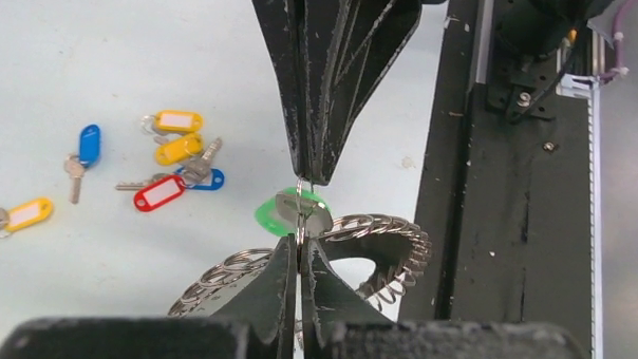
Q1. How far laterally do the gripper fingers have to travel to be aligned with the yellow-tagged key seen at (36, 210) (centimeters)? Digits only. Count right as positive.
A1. -23.9

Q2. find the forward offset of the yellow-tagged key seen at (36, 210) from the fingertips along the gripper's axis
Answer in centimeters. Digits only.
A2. 14.5

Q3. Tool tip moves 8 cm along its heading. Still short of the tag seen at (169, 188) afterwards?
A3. Yes.

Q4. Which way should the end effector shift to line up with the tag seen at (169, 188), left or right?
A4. left

